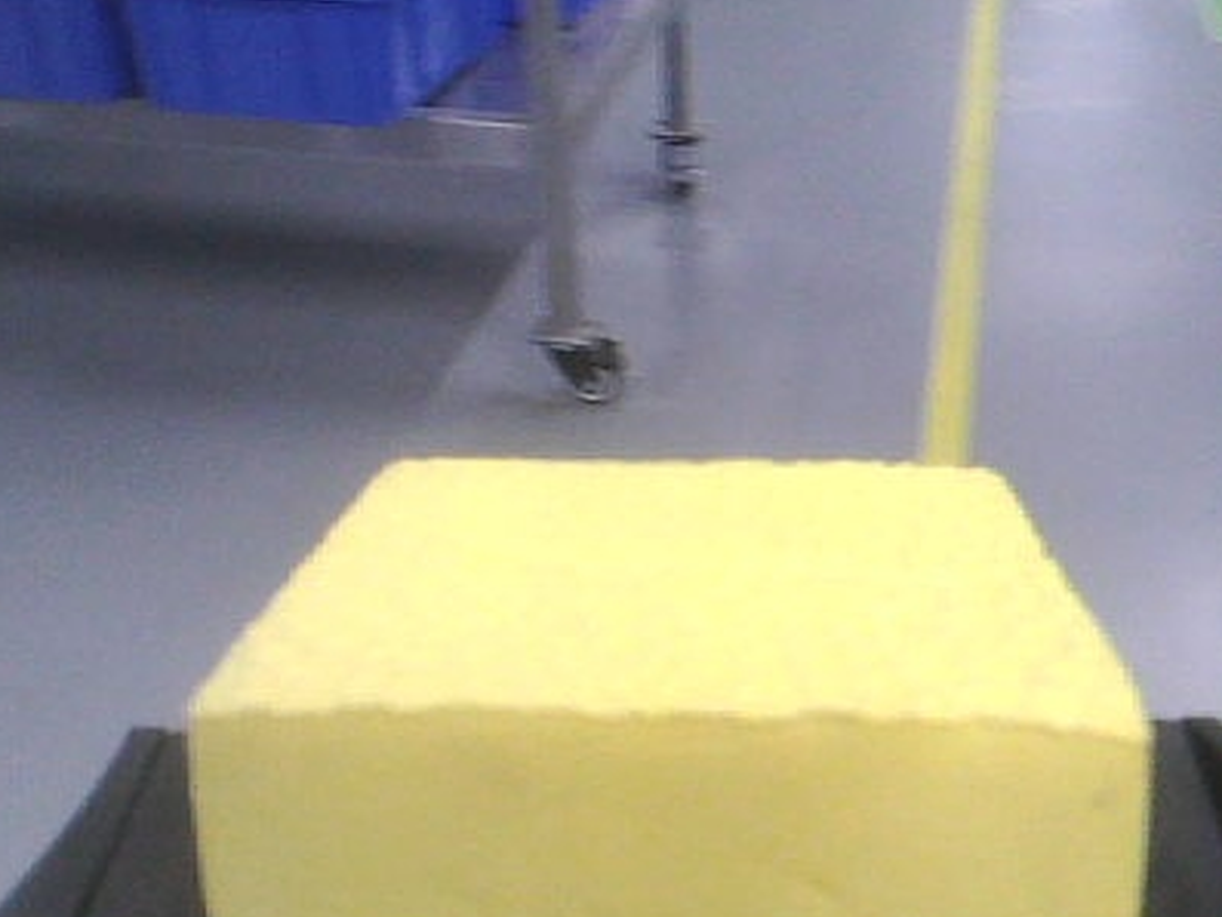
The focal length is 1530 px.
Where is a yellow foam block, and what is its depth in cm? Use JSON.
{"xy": [675, 647], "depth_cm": 8.7}
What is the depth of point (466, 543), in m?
0.100
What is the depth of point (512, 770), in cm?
8.2
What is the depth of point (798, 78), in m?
2.996
